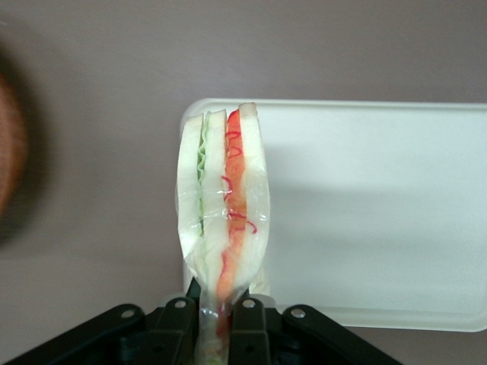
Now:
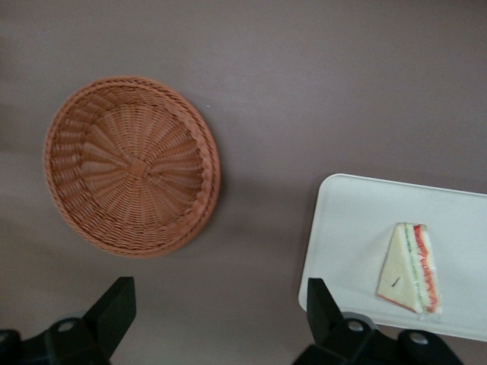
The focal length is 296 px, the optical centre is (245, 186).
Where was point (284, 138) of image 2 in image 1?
[124, 59]
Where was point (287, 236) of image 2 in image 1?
[157, 210]
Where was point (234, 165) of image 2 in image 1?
[60, 112]
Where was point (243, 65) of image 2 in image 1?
out of view
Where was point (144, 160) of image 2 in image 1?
out of view
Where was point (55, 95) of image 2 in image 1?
out of view
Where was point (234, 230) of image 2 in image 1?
[82, 211]
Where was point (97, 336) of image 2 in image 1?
on the gripper
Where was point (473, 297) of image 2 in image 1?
[444, 269]
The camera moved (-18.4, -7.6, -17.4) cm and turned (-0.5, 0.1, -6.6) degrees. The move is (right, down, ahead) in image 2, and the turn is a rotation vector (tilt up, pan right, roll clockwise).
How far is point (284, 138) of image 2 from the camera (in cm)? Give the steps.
In image 1: (124, 59)
Lens distortion: small
Without the rotation = (124, 59) rotated by (0.5, -0.1, 6.6) degrees = (139, 43)
Disparity in x = 139 − 284 = -145 px
Pixels from centre = 139 − 245 = -106 px
Depth = (focal length × move right − pixels from centre × move ahead) / disparity = (296 × (-18.4) − (-106) × (-17.4)) / (-145) = (-5446.4 − 1844.4) / (-145) = -7290.8 / (-145) = 50.3 cm
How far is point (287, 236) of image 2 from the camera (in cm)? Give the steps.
In image 1: (157, 210)
Lens distortion: small
Without the rotation = (157, 210) rotated by (0.5, -0.1, 6.6) degrees = (154, 197)
Disparity in x = 154 − 287 = -133 px
Pixels from centre = 154 − 245 = -91 px
Depth = (focal length × move right − pixels from centre × move ahead) / disparity = (296 × (-18.4) − (-91) × (-17.4)) / (-133) = (-5446.4 − 1583.4) / (-133) = -7029.8 / (-133) = 52.9 cm
